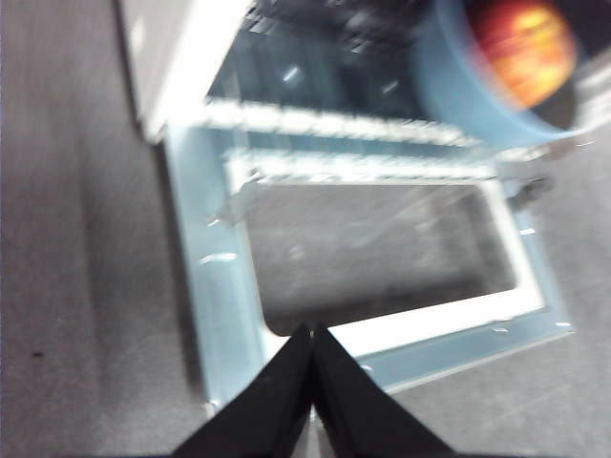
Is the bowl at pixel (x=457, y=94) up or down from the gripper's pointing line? up
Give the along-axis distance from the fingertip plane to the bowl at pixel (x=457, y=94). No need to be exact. 0.18m
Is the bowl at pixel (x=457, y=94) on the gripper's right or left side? right
